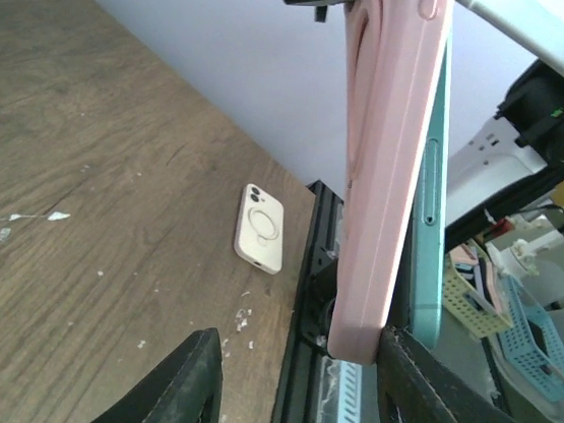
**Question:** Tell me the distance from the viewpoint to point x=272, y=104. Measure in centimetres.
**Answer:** approximately 77.4 centimetres

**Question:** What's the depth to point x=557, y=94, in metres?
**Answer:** approximately 0.379 metres

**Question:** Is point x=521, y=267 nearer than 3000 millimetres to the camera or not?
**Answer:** yes

